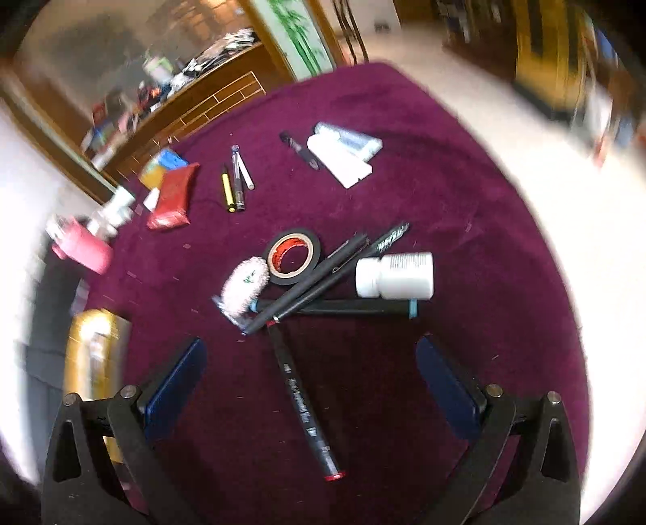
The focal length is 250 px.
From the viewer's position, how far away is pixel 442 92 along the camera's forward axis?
128.0 centimetres

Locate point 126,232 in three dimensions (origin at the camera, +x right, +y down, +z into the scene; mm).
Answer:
(-444, -82, 478)

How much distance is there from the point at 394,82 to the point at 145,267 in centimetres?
55.2

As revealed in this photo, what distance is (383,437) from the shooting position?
14.8 cm

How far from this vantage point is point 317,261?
22.3 centimetres

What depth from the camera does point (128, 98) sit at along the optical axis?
0.819 m

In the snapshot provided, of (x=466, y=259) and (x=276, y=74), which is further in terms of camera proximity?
(x=276, y=74)

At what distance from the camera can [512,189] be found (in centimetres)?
18.4

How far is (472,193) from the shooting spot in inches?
7.88

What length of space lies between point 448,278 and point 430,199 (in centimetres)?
8.4

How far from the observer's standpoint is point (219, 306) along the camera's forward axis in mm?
258

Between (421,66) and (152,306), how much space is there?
8.298 ft

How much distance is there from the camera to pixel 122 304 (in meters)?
0.355

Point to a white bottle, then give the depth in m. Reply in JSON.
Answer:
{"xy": [396, 275], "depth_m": 0.172}

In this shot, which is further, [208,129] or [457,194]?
[208,129]

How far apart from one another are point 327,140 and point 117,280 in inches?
18.56

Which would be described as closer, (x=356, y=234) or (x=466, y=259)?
(x=466, y=259)

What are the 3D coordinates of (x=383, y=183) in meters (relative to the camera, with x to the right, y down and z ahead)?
(0.079, -0.089, 0.252)

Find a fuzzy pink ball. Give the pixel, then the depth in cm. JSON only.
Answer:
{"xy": [246, 289], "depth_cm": 22.0}
